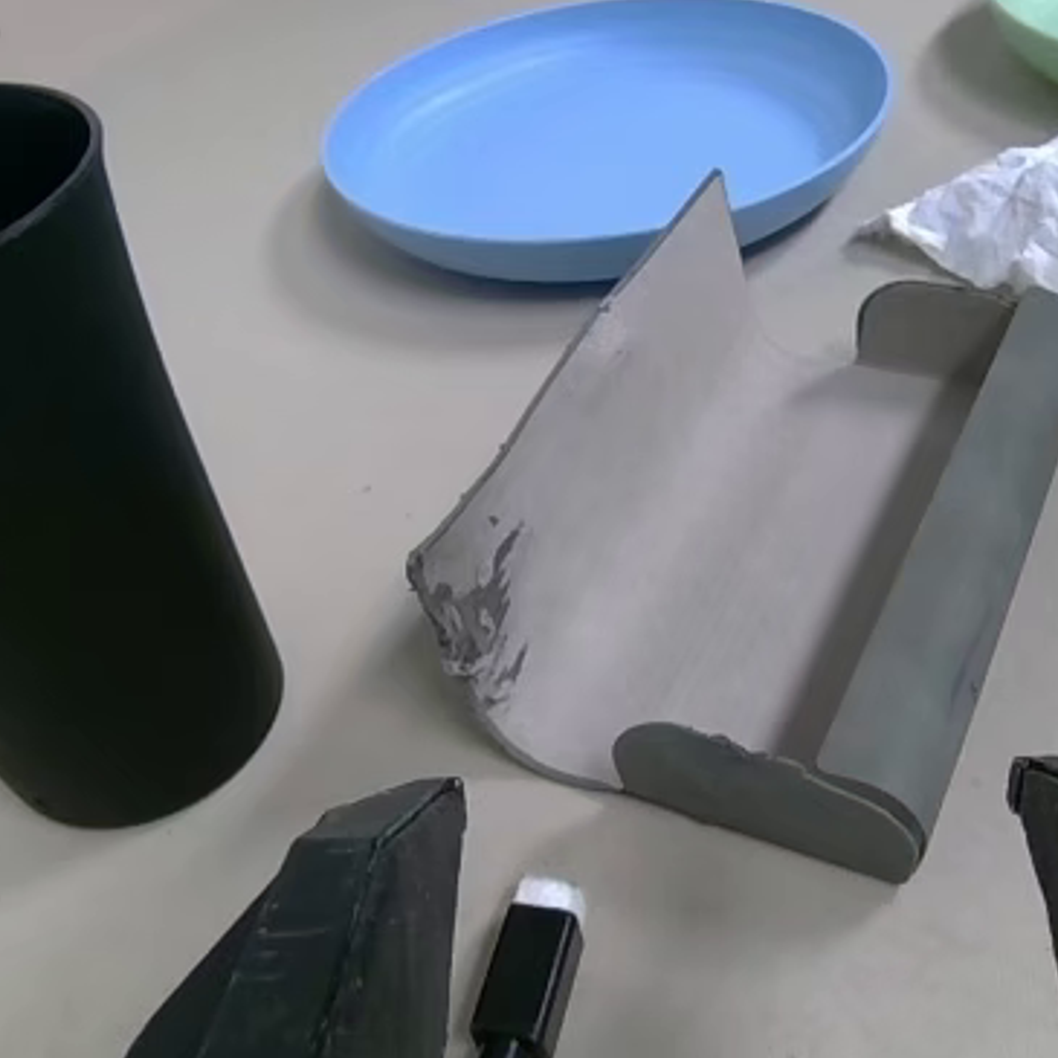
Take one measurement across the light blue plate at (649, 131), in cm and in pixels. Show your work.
Actual size ~ 18.1 cm
Endpoints: (331, 185), (888, 92)
Size in pixels = sqrt((888 - 331)**2 + (185 - 92)**2) = 565 px
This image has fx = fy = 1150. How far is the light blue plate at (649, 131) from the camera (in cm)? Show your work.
Depth = focal length * actual size / size in pixels = 1150 * 18.1 / 565 = 36.8 cm
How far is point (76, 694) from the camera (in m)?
0.191
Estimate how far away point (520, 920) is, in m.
0.197
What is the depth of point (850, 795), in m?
0.188
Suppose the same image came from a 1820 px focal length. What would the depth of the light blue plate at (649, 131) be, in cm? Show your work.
Depth = focal length * actual size / size in pixels = 1820 * 18.1 / 565 = 58.3 cm
